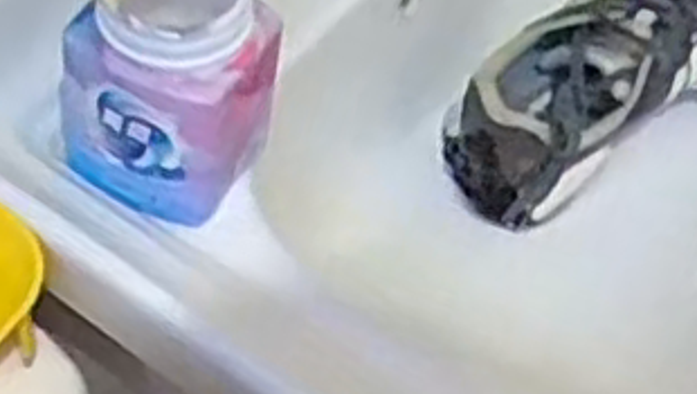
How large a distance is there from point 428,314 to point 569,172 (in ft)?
0.54

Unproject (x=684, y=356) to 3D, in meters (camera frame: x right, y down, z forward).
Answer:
(0.177, 0.085, 0.735)

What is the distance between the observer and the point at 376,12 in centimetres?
85.6

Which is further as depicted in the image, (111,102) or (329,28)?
(329,28)

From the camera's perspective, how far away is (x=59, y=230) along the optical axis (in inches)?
24.72

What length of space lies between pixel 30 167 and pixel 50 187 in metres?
0.02

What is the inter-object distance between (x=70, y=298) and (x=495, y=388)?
213mm

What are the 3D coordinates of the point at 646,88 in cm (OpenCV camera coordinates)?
(16.7, -6.1, 79.1)

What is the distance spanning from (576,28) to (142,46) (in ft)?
1.05

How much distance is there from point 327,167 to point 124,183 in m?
0.17

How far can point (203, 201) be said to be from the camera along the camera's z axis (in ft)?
2.22

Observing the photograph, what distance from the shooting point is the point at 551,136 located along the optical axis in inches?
31.99

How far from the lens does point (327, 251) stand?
0.73m

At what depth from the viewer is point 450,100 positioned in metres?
0.89

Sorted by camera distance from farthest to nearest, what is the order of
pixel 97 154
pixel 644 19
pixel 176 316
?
pixel 644 19 > pixel 97 154 > pixel 176 316

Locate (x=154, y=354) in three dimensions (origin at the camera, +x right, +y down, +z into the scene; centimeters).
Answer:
(-9.1, 7.4, 62.8)

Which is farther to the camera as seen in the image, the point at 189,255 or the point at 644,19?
the point at 644,19

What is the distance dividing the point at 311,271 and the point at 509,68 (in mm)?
227

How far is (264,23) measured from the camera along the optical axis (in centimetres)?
65.6

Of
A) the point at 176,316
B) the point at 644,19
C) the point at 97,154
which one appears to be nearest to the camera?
the point at 176,316

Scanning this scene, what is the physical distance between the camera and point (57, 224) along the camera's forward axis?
0.63 metres

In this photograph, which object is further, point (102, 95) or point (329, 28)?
point (329, 28)

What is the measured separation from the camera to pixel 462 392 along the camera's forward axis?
65.3 centimetres
